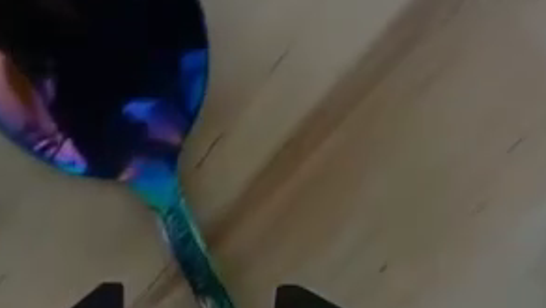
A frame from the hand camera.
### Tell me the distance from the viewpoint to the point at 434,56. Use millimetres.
121 mm

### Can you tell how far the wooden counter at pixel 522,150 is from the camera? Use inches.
5.0 in

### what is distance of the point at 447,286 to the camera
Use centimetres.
12.7 cm

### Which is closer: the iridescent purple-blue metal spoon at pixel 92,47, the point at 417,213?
the iridescent purple-blue metal spoon at pixel 92,47

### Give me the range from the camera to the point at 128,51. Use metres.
0.100 m

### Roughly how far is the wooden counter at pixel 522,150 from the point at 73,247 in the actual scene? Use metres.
0.088 m

